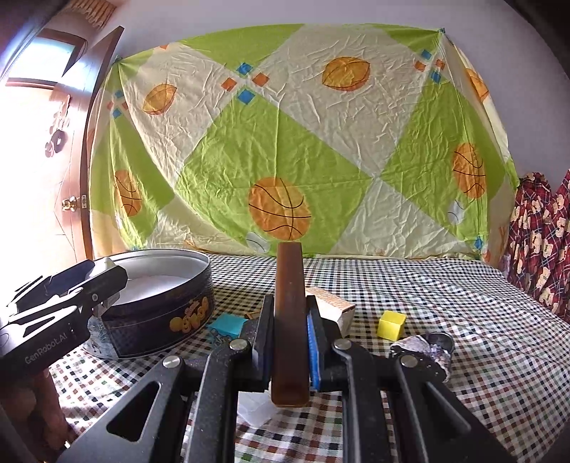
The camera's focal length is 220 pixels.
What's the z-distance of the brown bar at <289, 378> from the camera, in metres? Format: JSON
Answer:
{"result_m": 0.079}
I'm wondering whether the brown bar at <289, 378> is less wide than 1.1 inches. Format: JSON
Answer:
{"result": true}
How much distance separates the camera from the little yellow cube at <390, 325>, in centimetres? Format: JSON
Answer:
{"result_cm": 22.5}
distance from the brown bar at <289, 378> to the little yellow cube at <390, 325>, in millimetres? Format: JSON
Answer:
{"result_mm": 194}
